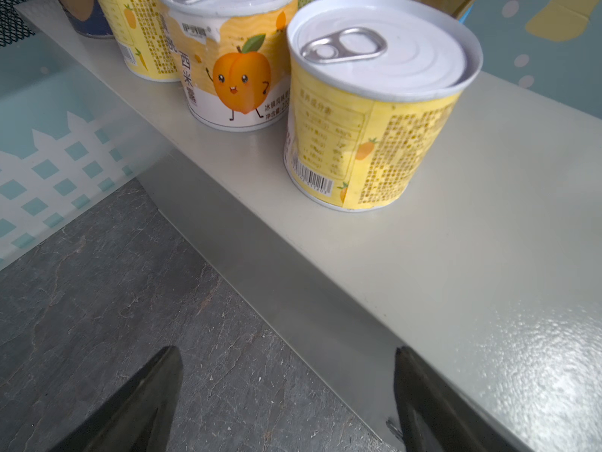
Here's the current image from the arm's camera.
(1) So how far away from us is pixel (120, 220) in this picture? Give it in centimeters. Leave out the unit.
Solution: 50.5
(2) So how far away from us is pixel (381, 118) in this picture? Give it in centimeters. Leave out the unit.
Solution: 9.0
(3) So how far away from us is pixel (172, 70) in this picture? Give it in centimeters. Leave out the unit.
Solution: 17.1
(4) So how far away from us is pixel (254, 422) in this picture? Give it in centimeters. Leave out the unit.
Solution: 37.3
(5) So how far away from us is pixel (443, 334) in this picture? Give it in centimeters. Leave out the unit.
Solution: 11.0
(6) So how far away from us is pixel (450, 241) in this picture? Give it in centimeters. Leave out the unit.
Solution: 13.1
